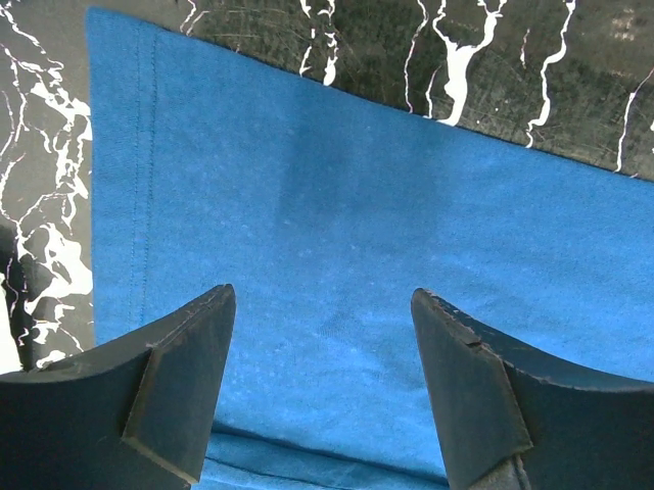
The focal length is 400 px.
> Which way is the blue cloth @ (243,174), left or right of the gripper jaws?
left
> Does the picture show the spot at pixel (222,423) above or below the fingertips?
below
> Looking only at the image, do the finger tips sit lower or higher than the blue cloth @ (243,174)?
lower
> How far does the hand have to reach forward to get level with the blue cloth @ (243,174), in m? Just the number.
0.058
